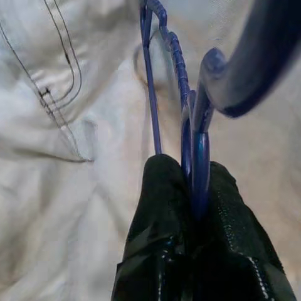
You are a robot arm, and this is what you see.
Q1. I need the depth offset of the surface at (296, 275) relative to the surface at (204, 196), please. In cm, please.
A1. 12.6 cm farther.

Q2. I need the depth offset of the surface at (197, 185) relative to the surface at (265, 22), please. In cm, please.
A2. 2.4 cm farther.

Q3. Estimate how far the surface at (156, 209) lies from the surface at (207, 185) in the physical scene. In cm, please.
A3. Best guess: 1.5 cm.

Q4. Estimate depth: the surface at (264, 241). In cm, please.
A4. 5.9 cm.

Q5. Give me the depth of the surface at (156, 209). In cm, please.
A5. It's about 6.3 cm away.

